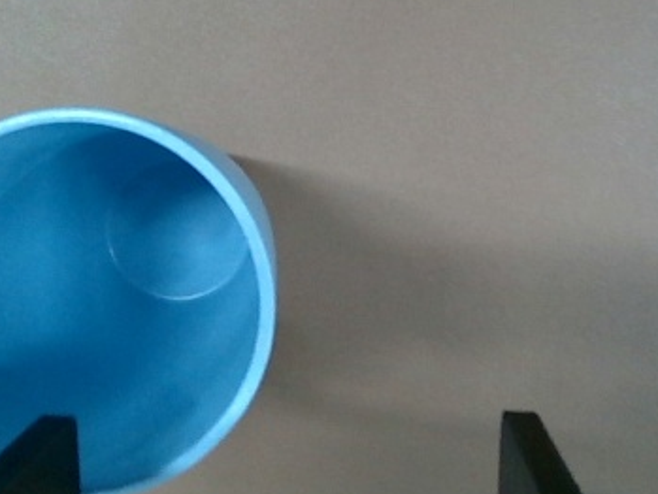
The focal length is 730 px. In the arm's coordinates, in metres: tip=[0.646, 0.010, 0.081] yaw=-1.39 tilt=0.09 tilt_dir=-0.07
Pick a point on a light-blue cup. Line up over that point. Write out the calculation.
Light-blue cup: at (78, 264)
Where the gripper would land: (304, 331)
Offset right in the picture ≈ -0.067 m
Offset up in the picture ≈ 0.029 m
Picture right, in the arm's axes = (cos(yaw), sin(yaw)) = (cos(-1.39), sin(-1.39)) = (0.180, -0.984)
Picture up, in the arm's axes = (-sin(yaw), cos(yaw)) = (0.984, 0.180)
Move = offset right · picture right + offset up · picture up = -0.067 · (0.180, -0.984) + 0.029 · (0.984, 0.180) = (0.016, 0.071) m
Target = tip + move = (0.646, 0.010) + (0.016, 0.071) = (0.662, 0.081) m
Length of the move = √(0.016² + 0.071²) = 0.073 m
Already lined up (within 0.02 m)? 0.073 ≥ 0.02, so no
